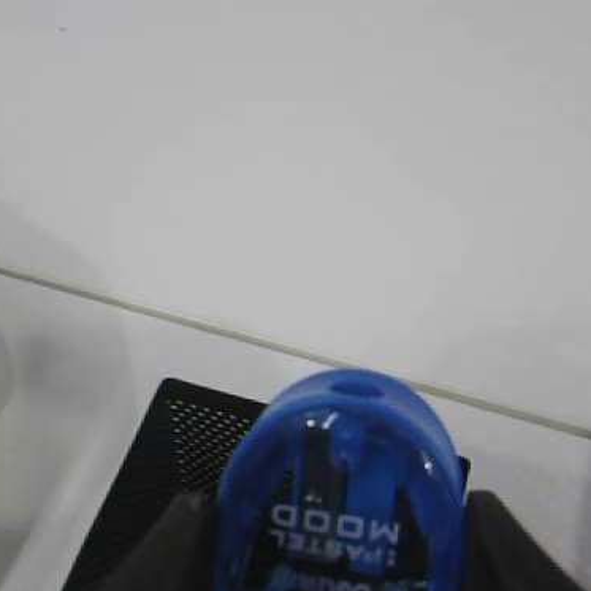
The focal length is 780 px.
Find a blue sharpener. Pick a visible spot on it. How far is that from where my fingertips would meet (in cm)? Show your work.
Where the fingertips would meet: at (328, 512), depth ≈ 12.1 cm
Blue sharpener: at (338, 507), depth ≈ 10.8 cm
Ahead = object depth - fingertip depth = 10.8 - 12.1 = -1.3 cm
Right of the fingertips ≈ 0.1 cm
Down from the fingertips ≈ -0.4 cm
Straight-line distance = √(ahead² + right² + down²) = √((-1.3)² + 0.1² + (-0.4)²) = 1.4 cm
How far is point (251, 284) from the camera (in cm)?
33.5
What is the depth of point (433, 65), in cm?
43.5
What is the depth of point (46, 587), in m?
0.25
